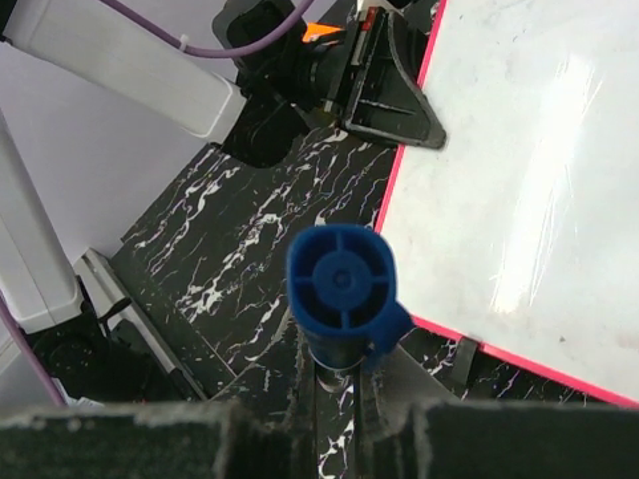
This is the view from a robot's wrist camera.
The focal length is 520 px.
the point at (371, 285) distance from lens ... 0.069 m.
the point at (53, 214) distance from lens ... 0.760 m.
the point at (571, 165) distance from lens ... 0.308 m.
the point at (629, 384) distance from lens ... 0.279 m.
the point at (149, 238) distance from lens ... 0.742 m.
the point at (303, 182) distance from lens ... 0.627 m.
